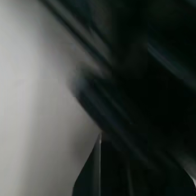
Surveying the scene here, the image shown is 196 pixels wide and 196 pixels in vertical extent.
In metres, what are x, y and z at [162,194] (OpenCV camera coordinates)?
(0.019, 0.028, 0.062)

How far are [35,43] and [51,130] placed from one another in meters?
0.043

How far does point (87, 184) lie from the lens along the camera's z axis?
0.062 metres

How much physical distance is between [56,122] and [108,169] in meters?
0.039

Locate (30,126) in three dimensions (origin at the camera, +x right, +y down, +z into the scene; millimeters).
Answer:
(-30, 13, 98)

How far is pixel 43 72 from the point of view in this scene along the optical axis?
104 millimetres

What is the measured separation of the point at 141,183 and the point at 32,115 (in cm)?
5.7

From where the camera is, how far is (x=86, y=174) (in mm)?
65

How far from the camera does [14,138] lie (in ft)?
0.316

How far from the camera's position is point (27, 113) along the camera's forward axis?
0.101 metres

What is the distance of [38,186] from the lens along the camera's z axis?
89 mm

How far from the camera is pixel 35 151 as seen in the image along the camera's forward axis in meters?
0.094

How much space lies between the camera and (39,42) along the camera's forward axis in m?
0.109

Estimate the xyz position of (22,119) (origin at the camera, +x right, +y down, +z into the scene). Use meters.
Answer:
(-0.034, 0.009, 0.100)

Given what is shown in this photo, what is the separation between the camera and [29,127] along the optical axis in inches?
3.85
